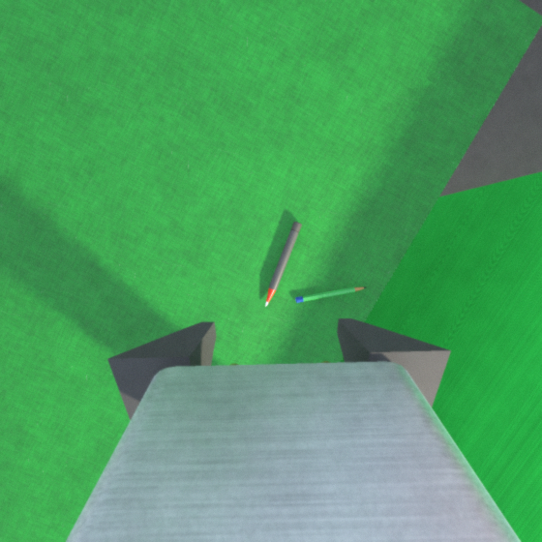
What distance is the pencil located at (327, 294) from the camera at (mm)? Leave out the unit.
404
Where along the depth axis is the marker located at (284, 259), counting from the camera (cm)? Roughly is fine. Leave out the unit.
39
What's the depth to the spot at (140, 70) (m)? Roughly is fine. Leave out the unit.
0.36
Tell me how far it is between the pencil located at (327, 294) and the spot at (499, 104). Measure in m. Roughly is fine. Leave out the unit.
1.26
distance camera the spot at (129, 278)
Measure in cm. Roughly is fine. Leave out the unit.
40
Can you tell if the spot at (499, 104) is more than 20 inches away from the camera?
Yes.
